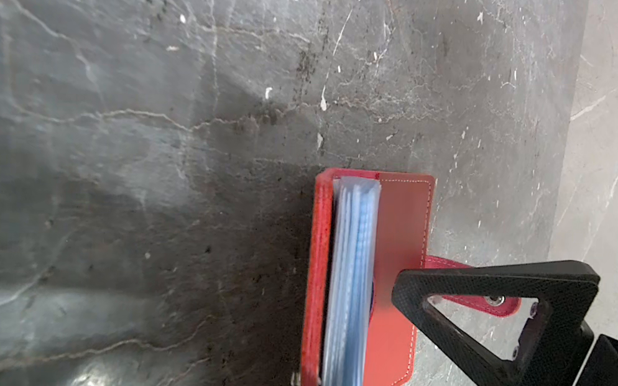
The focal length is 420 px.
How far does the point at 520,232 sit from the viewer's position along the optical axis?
0.462 m

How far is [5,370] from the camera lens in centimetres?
8.2

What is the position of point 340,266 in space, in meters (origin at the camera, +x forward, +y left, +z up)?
(0.119, -0.009, -0.019)

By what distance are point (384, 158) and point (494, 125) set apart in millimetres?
181

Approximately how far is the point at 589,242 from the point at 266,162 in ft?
2.396

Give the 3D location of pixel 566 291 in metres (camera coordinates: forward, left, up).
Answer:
(0.162, -0.101, -0.036)

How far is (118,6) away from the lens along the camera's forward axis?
0.090m

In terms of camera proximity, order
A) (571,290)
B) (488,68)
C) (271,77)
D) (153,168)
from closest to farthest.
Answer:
(153,168), (271,77), (571,290), (488,68)

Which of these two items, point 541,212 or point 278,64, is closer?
point 278,64

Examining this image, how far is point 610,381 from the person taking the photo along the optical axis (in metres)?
0.145

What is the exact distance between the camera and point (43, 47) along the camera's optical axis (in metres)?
0.080

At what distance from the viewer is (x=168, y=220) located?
10.6cm

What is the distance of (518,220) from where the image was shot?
0.440 meters

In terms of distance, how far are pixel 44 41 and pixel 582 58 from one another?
86.4 cm

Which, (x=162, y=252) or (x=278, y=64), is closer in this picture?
(x=162, y=252)

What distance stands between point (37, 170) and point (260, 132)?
6.0cm

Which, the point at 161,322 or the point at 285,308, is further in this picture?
the point at 285,308

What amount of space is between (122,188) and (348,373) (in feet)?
0.245

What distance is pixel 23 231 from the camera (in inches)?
3.19

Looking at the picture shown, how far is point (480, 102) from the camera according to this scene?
0.293 metres

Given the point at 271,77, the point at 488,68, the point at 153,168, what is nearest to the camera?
the point at 153,168

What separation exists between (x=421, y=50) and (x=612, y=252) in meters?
0.641

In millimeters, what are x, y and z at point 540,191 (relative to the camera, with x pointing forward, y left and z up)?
(533, -298, 2)
